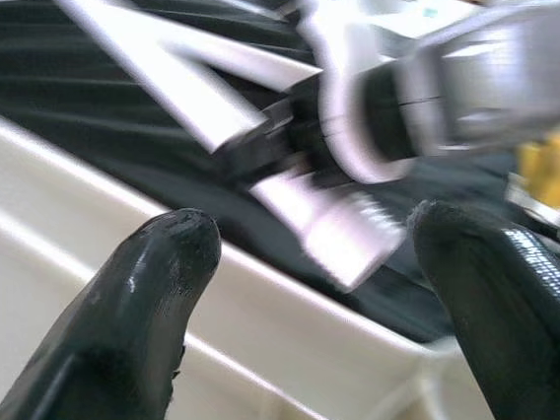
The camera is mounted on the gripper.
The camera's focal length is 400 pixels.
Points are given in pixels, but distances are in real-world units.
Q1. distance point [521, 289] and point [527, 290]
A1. 0.1 centimetres

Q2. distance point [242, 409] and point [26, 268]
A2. 14.8 centimetres

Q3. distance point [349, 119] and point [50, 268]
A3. 19.0 centimetres

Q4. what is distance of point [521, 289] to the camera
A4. 6.3 centimetres

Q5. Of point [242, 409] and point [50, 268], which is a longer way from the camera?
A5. point [50, 268]

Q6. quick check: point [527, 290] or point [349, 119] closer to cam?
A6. point [527, 290]

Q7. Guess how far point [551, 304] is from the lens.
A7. 5.9 centimetres

